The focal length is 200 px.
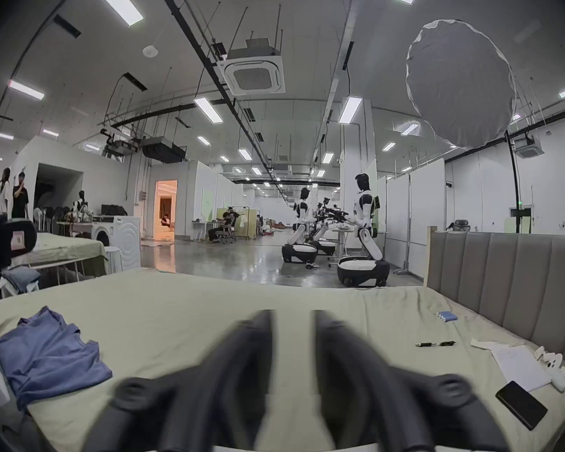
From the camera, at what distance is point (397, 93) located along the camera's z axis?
4.82 metres

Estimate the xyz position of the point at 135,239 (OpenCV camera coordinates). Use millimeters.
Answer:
(-2211, 186, 2501)

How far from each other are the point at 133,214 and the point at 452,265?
851.0 centimetres

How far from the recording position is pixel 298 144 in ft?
27.98

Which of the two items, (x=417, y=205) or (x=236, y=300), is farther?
(x=417, y=205)

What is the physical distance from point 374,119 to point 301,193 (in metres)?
5.01

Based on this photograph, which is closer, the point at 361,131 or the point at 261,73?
the point at 261,73

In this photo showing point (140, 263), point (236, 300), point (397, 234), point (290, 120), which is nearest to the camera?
point (236, 300)

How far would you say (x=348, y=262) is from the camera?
8.529 feet

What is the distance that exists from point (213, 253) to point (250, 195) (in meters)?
3.81

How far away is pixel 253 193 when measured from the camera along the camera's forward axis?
27.222 ft

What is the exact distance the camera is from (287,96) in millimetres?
6033

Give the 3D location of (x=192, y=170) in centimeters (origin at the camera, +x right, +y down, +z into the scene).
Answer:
(-345.6, -212.6, 698.9)

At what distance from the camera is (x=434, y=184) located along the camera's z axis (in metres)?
2.27

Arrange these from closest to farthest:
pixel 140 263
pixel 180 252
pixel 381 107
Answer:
pixel 140 263, pixel 180 252, pixel 381 107

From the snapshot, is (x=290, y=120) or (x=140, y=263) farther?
(x=290, y=120)

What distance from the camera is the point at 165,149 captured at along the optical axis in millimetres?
5968

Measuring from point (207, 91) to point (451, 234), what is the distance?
22.509 ft

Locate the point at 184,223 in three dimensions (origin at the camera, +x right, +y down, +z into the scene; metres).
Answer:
(-3.712, -0.124, 7.047)

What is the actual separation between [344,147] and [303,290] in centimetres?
615.3

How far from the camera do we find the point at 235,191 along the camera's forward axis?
827.5 cm

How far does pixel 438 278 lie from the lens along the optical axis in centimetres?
86.8

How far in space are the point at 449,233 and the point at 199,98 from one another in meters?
4.70
